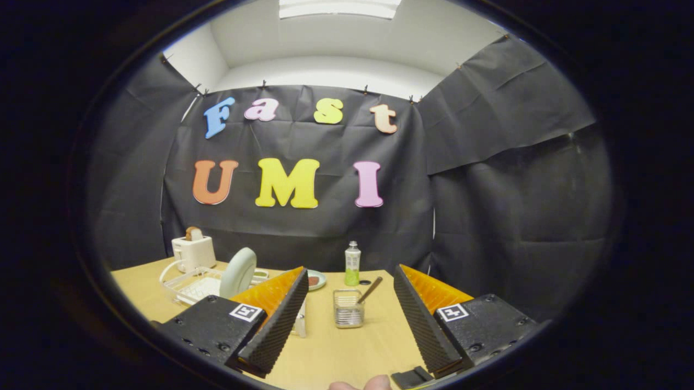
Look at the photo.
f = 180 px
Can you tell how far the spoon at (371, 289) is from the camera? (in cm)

34.1 centimeters

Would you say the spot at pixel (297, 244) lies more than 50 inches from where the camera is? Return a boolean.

false

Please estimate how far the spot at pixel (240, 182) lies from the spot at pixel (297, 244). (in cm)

51.9 centimeters

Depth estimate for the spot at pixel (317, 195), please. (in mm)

951 millimeters

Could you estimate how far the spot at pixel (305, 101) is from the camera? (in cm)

105.2 centimeters

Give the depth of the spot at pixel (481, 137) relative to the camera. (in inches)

24.2 inches

